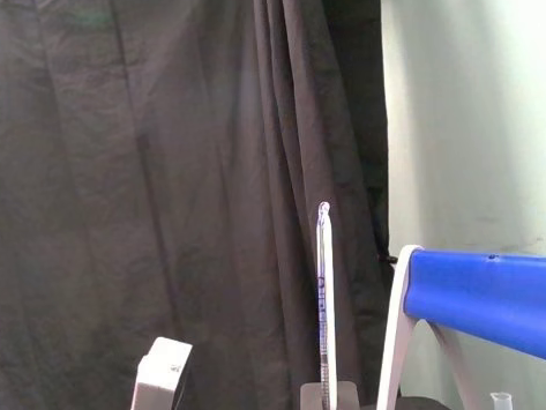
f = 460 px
In this photo, of the point at (453, 141) and the point at (184, 157), the one closer to the camera is the point at (453, 141).
In camera coordinates, the point at (122, 378) has a depth of 116.1 centimeters.
In the real scene, the point at (156, 56) and the point at (187, 366) are separated by 105.0 centimeters, point to point.
The distance between the lens and the point at (110, 74) is 119.0 centimeters.
Of the point at (196, 245) and the point at (187, 366), the camera is farther from the point at (196, 245).
